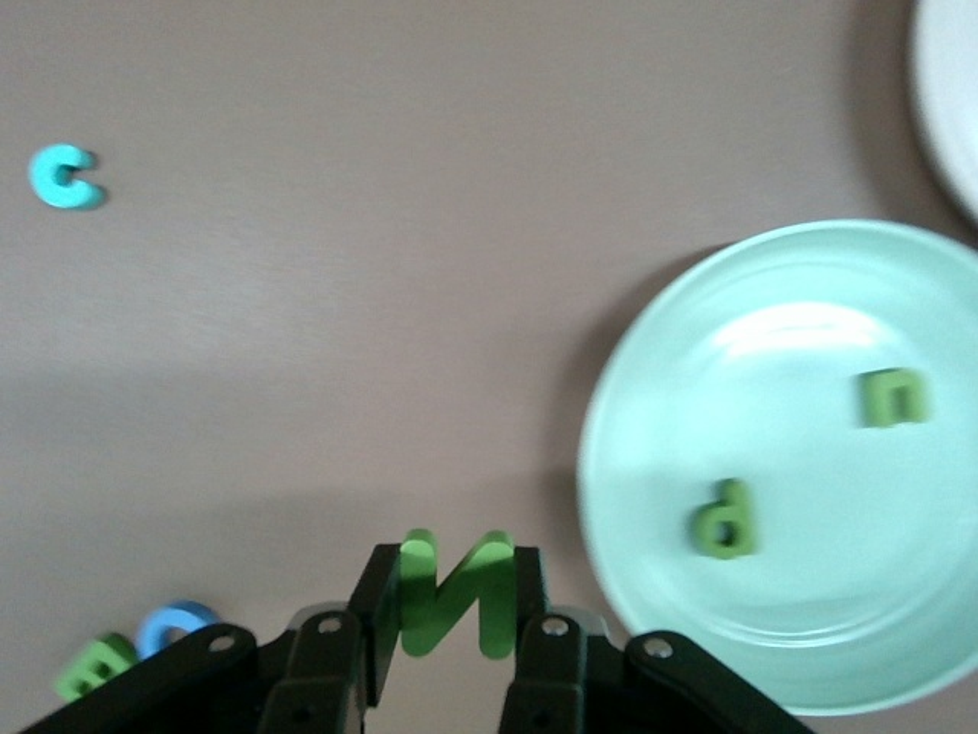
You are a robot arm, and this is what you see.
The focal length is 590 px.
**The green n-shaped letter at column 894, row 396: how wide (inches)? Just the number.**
1.0

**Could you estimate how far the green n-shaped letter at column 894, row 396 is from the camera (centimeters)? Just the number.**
24.7

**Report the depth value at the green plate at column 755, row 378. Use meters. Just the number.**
0.250

